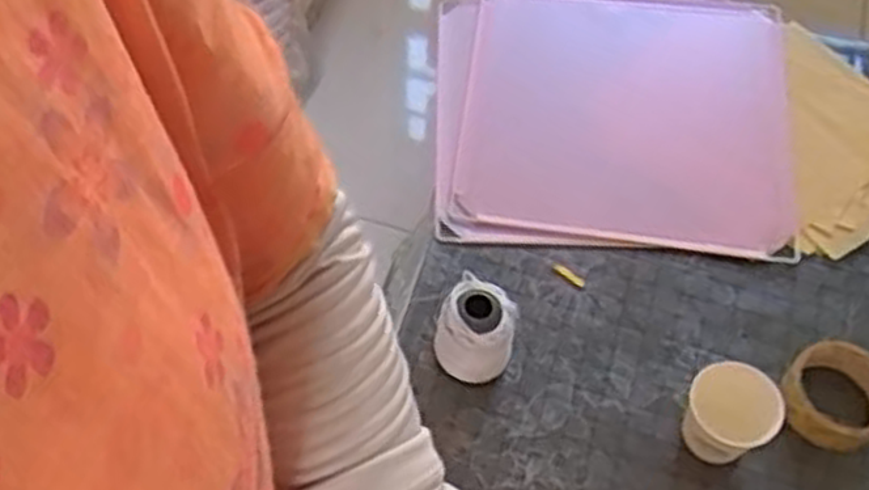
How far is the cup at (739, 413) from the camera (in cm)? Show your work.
Opposite edges: (682, 414), (785, 414)
Actual span ~ 9.0 cm
Span in pixels = 785 - 682 = 103 px
Focal length ~ 930 px
Depth = focal length * actual span / span in pixels = 930 * 9.0 / 103 = 81.3 cm
